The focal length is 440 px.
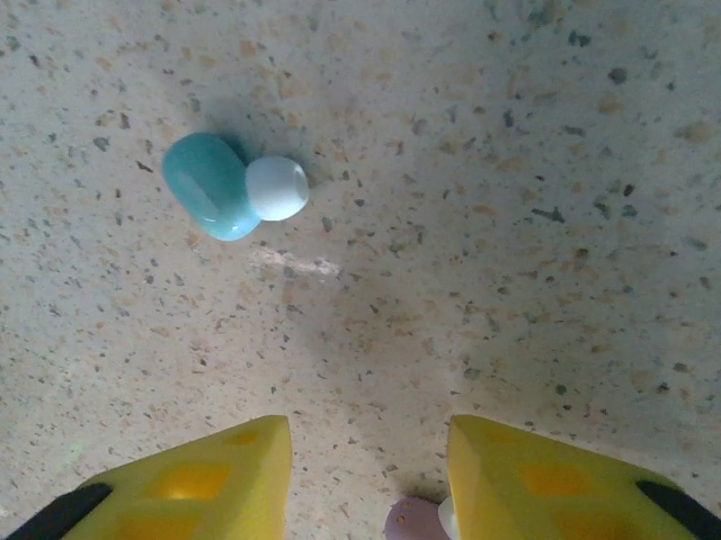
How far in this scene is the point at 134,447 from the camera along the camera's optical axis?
0.16m

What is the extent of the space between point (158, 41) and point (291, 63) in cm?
2.9

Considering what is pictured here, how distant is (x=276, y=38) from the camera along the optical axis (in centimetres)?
7.7

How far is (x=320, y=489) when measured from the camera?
131 mm

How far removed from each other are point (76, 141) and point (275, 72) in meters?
0.06

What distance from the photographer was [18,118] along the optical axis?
0.344ft

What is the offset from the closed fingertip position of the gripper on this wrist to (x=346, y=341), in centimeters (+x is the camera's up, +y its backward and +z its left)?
(1.9, -0.9, 0.5)

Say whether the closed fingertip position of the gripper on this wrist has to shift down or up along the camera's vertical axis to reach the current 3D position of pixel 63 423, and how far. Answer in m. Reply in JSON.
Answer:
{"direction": "down", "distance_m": 0.022}

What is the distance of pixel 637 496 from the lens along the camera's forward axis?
5.9 cm

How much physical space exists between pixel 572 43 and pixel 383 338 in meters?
0.06

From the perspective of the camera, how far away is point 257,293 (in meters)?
0.10

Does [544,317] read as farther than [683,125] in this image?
Yes

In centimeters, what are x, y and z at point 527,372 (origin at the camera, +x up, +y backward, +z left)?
(-2.0, -9.0, -3.4)

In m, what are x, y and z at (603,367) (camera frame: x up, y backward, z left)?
(-0.018, -0.084, -0.046)

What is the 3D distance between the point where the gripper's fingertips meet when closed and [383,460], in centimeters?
2.7

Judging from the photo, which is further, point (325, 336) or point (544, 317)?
point (325, 336)

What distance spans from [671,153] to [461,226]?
0.03 m

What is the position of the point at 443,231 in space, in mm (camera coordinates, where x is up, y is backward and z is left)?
(8, -82, -15)

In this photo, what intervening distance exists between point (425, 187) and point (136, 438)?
0.14m

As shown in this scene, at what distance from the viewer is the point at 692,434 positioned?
0.08 meters

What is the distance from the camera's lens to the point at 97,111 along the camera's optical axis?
96 mm

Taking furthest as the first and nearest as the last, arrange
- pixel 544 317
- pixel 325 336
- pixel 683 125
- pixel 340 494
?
pixel 340 494
pixel 325 336
pixel 544 317
pixel 683 125

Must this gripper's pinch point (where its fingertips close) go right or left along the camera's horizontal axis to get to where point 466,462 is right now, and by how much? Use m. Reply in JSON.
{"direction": "right", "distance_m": 0.017}

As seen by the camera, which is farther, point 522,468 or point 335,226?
point 335,226

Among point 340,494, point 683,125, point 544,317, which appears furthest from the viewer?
point 340,494

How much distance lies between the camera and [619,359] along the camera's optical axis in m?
0.08

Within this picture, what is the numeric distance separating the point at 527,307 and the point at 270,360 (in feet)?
0.21
